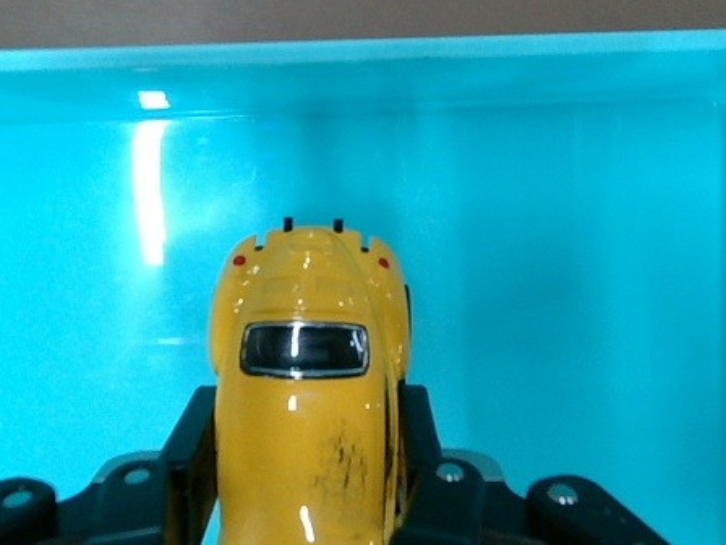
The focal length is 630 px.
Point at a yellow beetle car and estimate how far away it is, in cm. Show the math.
Pixel: (305, 404)
Opposite edges: (216, 393), (397, 393)
Size in the image = 397 − 216 = 181 px
Actual size ≈ 4.0 cm
Distance from the camera = focal length × actual size ÷ size in the image = 630 × 4.0 ÷ 181 = 13.9 cm
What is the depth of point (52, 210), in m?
0.22
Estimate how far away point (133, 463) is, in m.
0.12
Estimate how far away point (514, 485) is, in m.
0.25
